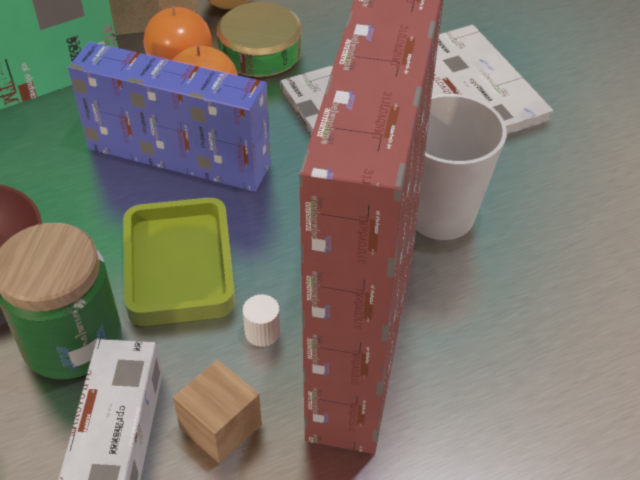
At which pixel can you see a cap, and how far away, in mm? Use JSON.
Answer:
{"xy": [261, 320], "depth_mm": 700}

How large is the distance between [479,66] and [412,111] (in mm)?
459

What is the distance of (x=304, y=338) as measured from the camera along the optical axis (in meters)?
0.570

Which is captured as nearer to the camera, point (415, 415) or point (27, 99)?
point (415, 415)

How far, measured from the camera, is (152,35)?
89.6 cm

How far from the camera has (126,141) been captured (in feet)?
2.747

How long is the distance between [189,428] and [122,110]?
0.299 meters

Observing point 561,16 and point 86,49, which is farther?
point 561,16

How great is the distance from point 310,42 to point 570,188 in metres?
0.314

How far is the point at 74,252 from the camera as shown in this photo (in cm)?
65.3

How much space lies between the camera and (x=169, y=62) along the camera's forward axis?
31.31 inches

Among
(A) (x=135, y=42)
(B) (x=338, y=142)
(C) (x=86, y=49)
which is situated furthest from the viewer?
(A) (x=135, y=42)

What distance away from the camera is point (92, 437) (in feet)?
2.044

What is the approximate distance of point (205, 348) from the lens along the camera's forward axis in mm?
720

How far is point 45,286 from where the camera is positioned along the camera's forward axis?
0.633m

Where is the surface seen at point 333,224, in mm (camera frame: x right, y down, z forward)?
(7, -8, 487)

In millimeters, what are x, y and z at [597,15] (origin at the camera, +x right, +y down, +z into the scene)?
(298, -241, 1002)

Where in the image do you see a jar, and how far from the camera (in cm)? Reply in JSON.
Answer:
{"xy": [56, 298], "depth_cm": 62.9}
